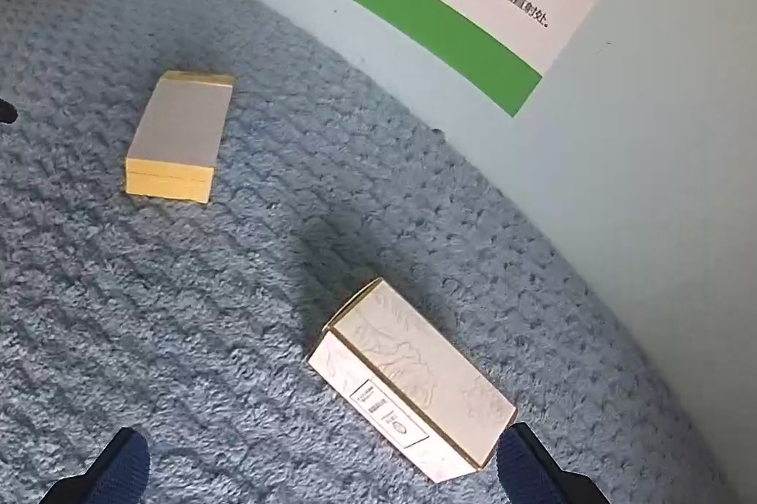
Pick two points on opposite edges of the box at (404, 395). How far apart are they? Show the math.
Physical span ≈ 6.2 cm
Edge pixels: (374, 426), (452, 346)
Span in pixels = √((452 − 374)² + (426 − 346)²) = 112 px
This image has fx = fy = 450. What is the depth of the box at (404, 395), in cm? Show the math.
Depth = focal length × physical span ÷ span in pixels = 450 × 6.2 ÷ 112 = 24.9 cm
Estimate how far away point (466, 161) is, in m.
0.41
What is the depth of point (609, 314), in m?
0.37
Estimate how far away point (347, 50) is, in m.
0.43
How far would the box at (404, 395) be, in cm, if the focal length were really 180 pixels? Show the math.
Depth = focal length × physical span ÷ span in pixels = 180 × 6.2 ÷ 112 = 10.0 cm
